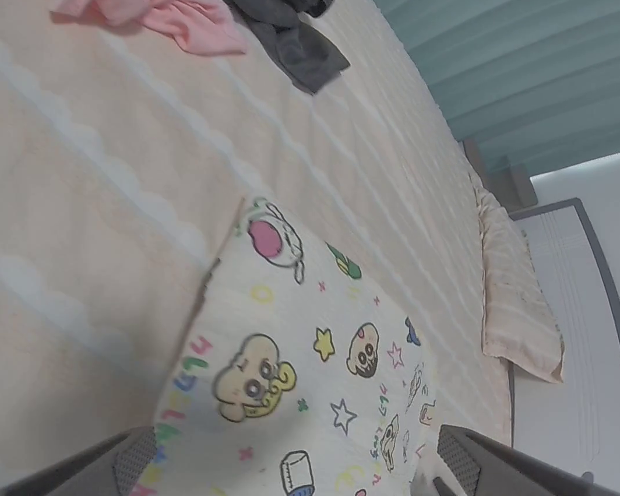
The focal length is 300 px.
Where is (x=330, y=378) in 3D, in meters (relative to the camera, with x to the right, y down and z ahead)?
(0.014, 0.082, 0.179)

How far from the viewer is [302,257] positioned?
0.626 ft

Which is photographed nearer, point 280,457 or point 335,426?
point 280,457

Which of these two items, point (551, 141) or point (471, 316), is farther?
point (551, 141)

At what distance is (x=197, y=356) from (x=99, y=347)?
2.00 inches

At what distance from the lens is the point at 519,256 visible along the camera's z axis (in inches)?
39.78

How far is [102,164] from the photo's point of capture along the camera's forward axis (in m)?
0.146

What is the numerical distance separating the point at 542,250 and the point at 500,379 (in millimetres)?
682

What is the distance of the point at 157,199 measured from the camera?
166mm

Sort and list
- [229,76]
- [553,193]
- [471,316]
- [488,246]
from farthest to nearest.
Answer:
[553,193]
[488,246]
[471,316]
[229,76]

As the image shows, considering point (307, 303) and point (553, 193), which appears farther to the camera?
point (553, 193)

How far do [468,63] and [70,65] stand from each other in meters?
1.589

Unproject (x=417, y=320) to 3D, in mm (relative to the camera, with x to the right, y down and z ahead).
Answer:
(148, 96, 395)

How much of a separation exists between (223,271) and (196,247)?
3.6 centimetres

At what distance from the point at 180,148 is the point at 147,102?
40 mm

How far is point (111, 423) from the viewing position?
111 mm

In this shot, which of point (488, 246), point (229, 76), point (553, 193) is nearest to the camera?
point (229, 76)

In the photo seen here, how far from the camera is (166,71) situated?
0.645 feet

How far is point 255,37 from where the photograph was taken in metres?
0.293

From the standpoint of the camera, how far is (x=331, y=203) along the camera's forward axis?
30.4 centimetres

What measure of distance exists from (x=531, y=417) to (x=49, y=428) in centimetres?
114.8

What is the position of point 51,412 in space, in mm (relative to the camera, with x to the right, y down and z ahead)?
(-114, 69, 93)

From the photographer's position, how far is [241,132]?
23.6cm
